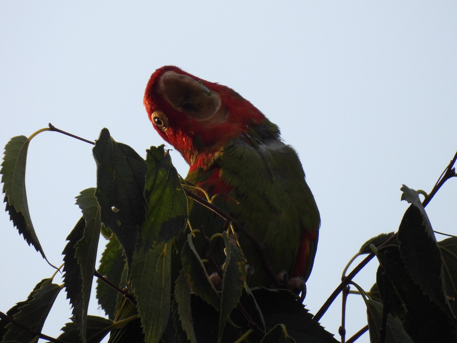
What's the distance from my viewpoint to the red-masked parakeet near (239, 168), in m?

Roughly 0.428 metres.

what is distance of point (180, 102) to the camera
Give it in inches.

Around 18.6 inches.

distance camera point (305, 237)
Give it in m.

It's 0.433 metres away.

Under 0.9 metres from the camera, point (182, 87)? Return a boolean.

true

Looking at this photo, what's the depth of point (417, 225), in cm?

Its depth is about 31.5 centimetres.

